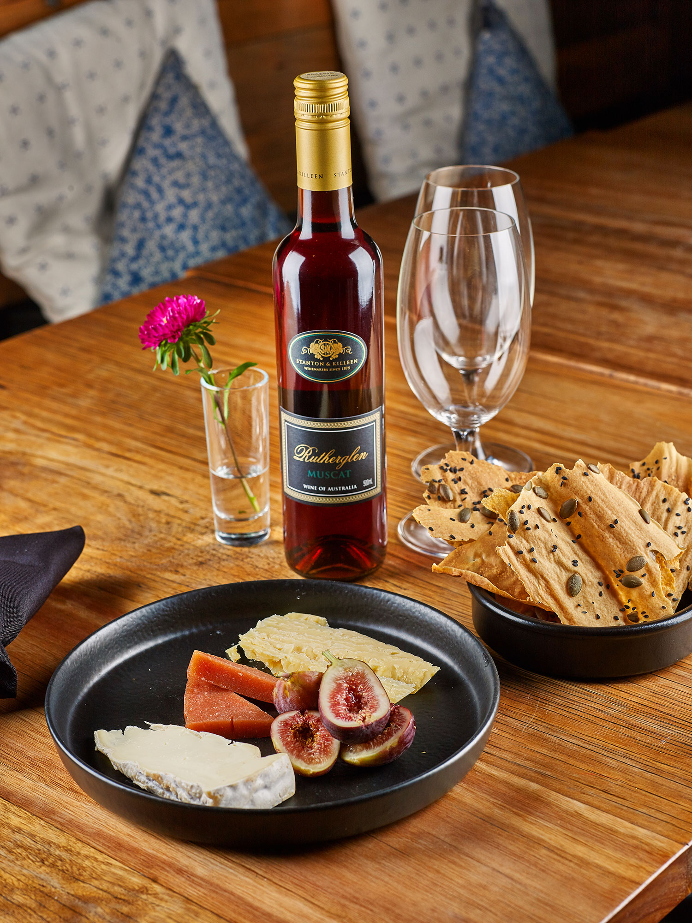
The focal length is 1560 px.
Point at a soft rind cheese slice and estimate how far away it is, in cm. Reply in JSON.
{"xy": [197, 767], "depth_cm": 74.3}
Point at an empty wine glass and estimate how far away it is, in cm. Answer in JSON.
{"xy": [460, 326], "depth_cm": 96.1}
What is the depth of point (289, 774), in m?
0.738
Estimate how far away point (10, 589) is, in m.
0.890
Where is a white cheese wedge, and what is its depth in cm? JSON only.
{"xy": [317, 638], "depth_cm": 84.9}
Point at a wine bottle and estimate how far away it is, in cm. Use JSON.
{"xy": [328, 351], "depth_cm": 86.5}
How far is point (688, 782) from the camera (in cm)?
76.4
